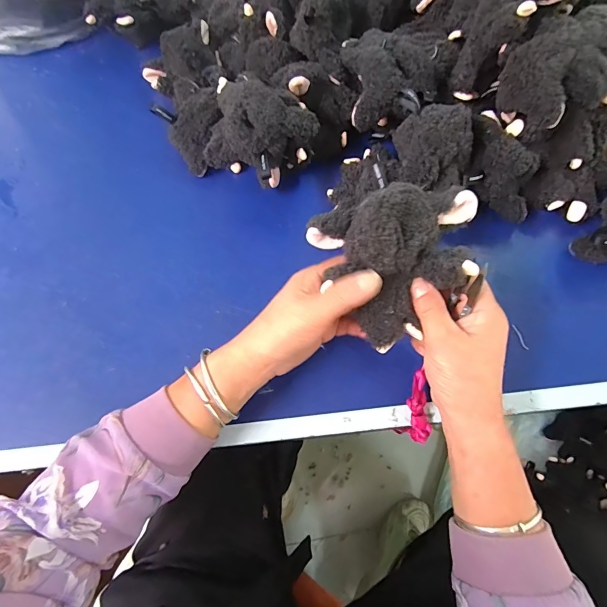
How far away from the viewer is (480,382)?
274mm

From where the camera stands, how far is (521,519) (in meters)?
0.270

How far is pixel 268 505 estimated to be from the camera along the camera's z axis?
1.472 ft

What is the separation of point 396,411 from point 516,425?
2.011ft

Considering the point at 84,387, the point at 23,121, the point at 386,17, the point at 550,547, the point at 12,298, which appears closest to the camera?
the point at 550,547

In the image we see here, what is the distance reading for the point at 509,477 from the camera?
0.274m

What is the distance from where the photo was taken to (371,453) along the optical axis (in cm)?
84.1

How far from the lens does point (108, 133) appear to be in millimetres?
500

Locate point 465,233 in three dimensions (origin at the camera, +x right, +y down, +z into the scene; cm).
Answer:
(18.9, -8.2, 42.5)

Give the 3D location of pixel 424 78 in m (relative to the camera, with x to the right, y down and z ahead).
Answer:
(0.128, -0.238, 0.386)

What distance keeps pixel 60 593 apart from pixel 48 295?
29.6 centimetres

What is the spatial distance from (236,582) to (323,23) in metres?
0.636

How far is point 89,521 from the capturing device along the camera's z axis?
0.914ft

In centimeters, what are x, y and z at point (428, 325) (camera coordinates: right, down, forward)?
(10.0, 1.7, 29.1)

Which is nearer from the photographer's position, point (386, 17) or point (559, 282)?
point (559, 282)

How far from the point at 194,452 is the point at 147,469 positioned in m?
0.038

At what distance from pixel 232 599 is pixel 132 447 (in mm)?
238

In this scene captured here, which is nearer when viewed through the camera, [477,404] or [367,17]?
[477,404]

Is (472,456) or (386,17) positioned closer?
(472,456)

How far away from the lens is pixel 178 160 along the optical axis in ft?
1.581

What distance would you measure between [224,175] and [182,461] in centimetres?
35.3

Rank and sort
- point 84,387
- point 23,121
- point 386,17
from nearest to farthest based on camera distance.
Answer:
point 84,387 < point 386,17 < point 23,121

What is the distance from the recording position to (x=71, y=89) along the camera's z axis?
0.559 meters
